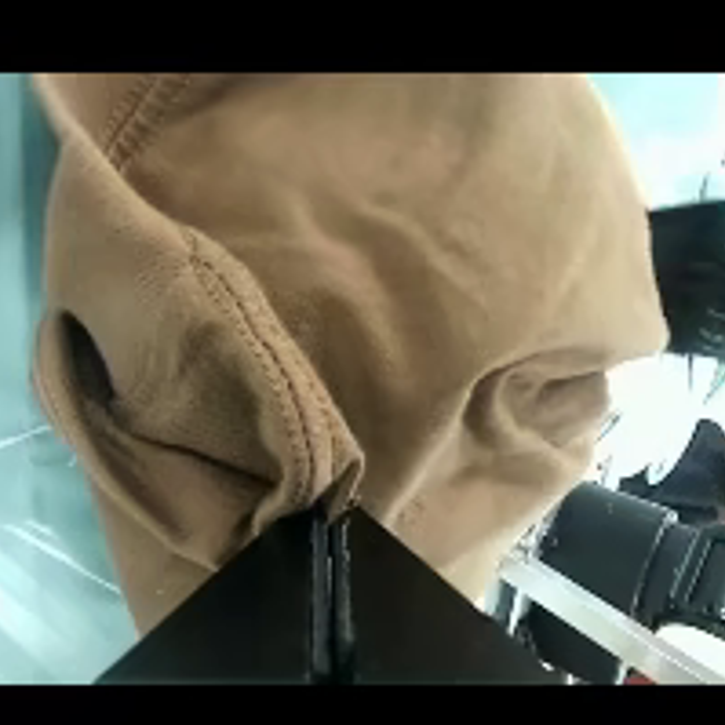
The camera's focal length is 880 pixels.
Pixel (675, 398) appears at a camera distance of 902 millimeters.
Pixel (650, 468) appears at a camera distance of 909 millimeters.
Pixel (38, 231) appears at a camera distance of 203 millimeters.
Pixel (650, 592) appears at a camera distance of 556 millimeters.
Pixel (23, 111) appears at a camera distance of 191 millimeters.
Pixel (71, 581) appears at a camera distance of 245 millimeters.
